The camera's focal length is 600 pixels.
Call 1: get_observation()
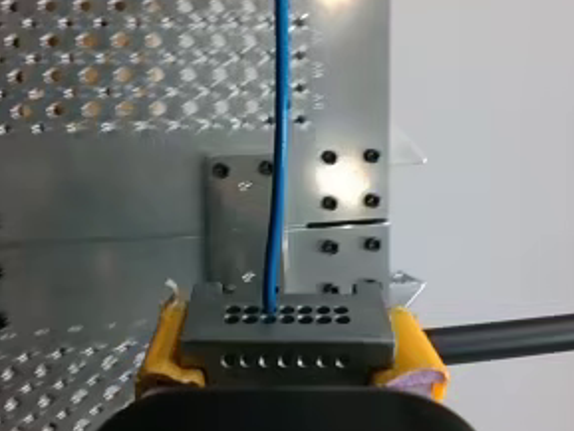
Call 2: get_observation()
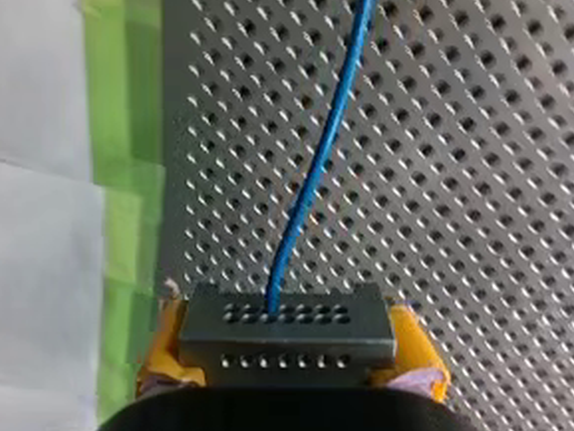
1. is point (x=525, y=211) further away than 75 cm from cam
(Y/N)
N.
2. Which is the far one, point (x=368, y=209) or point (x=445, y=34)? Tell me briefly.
My answer is point (x=368, y=209).
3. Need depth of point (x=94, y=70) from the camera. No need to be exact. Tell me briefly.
Point (x=94, y=70) sits about 39 cm away.
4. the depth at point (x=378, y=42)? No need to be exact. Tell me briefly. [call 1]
Looks like 40 cm.
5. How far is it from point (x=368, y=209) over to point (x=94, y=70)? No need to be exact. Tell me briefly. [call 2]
I'd say 20 cm.
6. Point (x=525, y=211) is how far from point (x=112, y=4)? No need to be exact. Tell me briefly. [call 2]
Straight line: 29 cm.
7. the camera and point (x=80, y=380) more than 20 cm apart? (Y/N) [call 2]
Y.
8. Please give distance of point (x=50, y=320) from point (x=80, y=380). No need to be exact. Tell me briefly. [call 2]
My estimate is 6 cm.
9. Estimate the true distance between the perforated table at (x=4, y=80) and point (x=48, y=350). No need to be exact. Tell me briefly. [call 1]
17 cm
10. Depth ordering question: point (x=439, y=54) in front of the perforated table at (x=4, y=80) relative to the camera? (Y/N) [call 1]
N.
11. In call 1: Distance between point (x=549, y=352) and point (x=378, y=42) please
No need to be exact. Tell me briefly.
Estimated: 28 cm.
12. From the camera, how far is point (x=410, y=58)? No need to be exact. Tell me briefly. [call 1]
Roughly 43 cm.
